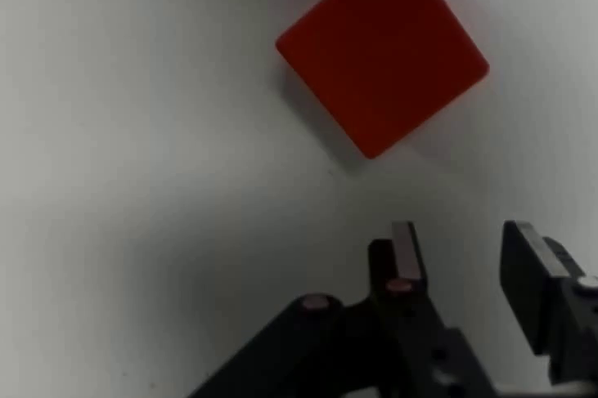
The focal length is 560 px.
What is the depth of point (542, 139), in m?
0.233
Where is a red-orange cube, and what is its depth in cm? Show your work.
Location: (383, 50)
Edge pixels: (319, 102), (446, 1)
Size in the image = sqrt((446 - 319)**2 + (102 - 1)**2) = 162 px
Real size ~ 5.0 cm
Depth = focal length * real size / size in the image = 560 * 5.0 / 162 = 17.3 cm
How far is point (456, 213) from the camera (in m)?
0.245
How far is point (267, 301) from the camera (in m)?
0.264
